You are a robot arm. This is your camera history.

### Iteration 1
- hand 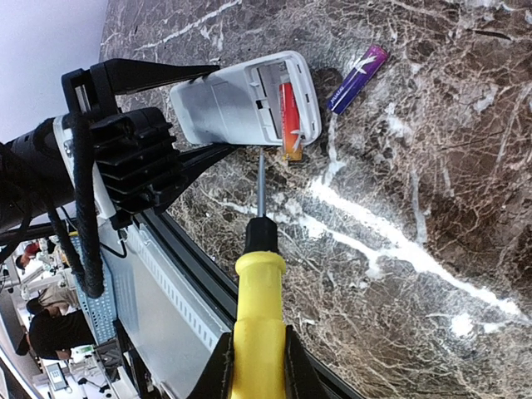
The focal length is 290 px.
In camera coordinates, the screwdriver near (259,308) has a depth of 0.086 metres.
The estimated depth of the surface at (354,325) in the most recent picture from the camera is 0.161 metres.

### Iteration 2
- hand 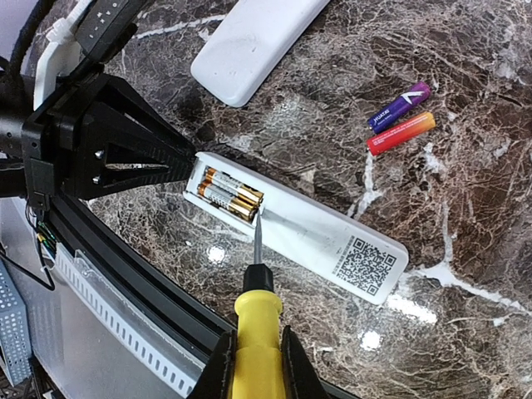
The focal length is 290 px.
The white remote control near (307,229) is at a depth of 0.158 metres.
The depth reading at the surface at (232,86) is 0.175 metres.
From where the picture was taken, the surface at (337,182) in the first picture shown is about 0.158 metres away.
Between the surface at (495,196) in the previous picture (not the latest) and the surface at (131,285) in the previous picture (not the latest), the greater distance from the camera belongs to the surface at (131,285) in the previous picture (not the latest).
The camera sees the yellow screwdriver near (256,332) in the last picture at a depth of 0.090 metres.
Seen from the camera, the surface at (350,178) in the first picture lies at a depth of 0.152 metres.
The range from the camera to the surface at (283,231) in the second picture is 0.165 metres.
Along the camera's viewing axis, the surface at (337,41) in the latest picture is 0.161 metres out.
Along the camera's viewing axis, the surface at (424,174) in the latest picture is 0.146 metres out.
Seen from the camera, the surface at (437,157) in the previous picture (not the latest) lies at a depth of 0.114 metres.
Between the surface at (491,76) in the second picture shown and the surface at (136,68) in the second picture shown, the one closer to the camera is the surface at (491,76) in the second picture shown.
